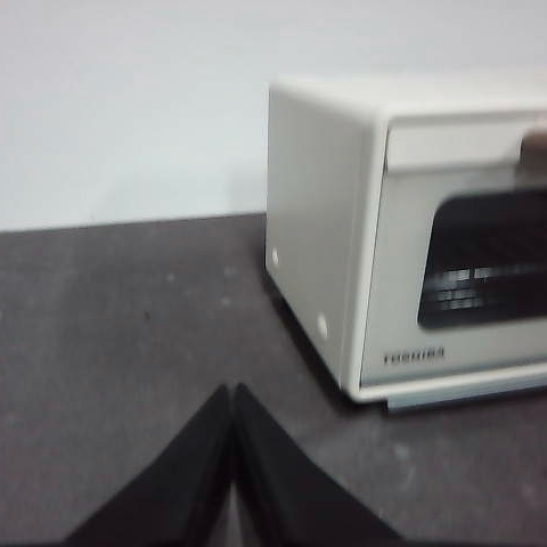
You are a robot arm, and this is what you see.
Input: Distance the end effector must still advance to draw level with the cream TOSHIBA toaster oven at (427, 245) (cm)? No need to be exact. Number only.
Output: 17
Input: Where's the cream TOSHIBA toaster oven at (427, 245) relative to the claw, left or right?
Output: right
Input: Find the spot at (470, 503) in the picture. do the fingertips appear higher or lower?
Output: higher
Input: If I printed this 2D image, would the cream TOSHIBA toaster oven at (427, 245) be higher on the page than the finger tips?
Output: yes
